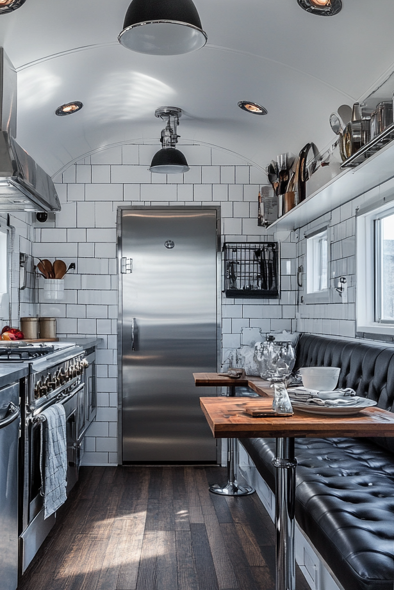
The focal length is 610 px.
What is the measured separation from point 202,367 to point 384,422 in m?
3.28

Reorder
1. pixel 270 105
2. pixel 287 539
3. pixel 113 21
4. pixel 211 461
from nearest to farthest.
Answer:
pixel 287 539 → pixel 113 21 → pixel 270 105 → pixel 211 461

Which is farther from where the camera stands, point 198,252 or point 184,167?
point 198,252

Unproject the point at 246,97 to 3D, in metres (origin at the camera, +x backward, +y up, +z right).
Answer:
(-3.87, 1.25, 0.31)

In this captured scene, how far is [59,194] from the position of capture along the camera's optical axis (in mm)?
4988

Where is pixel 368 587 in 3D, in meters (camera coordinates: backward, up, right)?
(-1.55, -0.73, 0.43)

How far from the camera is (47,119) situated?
3.96 m

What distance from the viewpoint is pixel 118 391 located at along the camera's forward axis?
494 centimetres

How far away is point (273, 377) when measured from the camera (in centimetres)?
221

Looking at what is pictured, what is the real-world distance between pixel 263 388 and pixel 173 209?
9.03 feet

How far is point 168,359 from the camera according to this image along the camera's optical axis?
16.3 feet

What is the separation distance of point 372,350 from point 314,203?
111 centimetres

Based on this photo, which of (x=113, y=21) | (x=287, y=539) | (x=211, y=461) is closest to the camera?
(x=287, y=539)

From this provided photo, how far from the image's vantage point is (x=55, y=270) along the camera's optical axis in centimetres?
491

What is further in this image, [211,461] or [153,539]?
[211,461]

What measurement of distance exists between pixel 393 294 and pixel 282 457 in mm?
1418

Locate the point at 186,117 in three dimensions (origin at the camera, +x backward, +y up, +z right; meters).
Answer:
(-4.43, 1.29, -0.08)

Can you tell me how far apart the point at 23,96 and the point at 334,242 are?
6.91ft

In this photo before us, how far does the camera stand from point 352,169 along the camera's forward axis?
9.30 ft

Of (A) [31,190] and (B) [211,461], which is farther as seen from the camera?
(B) [211,461]

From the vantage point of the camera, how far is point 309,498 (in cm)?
216

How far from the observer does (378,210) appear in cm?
331

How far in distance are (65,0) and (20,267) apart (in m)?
2.35
